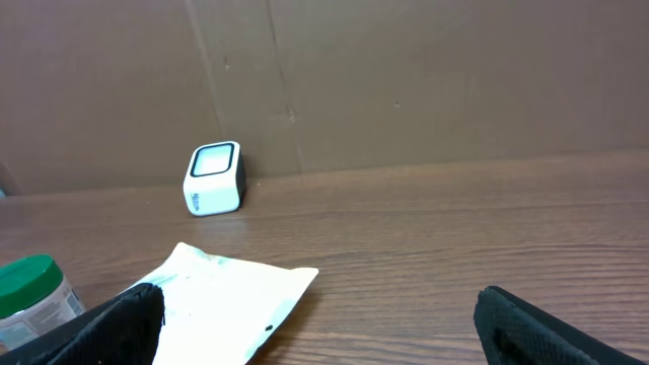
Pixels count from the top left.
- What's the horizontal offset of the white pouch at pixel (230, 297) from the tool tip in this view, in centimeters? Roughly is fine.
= 9 left
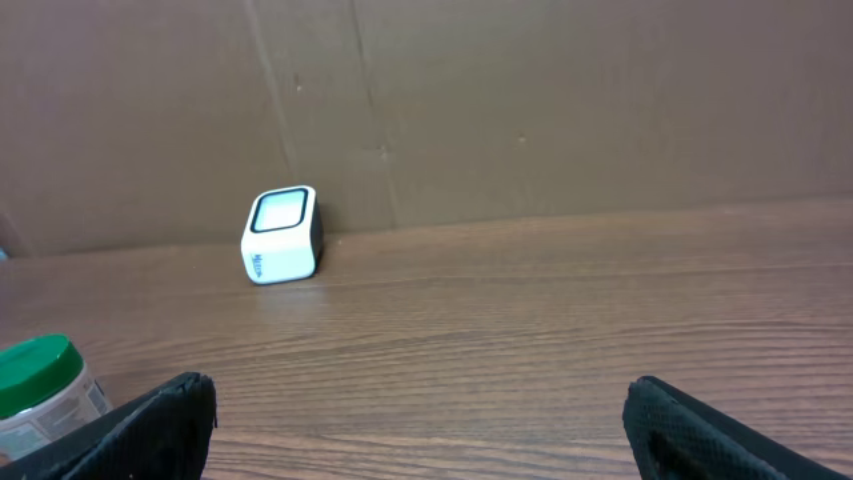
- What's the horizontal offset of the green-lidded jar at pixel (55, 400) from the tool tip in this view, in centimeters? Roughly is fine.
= 27 left
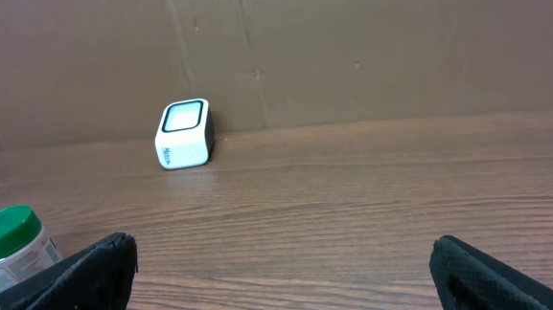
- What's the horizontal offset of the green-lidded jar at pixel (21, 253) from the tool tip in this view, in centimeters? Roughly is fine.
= 27 left
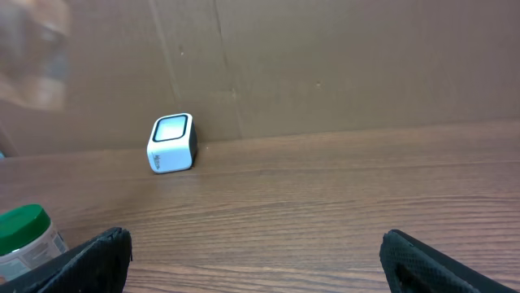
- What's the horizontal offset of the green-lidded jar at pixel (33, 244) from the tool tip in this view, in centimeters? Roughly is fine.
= 27 left
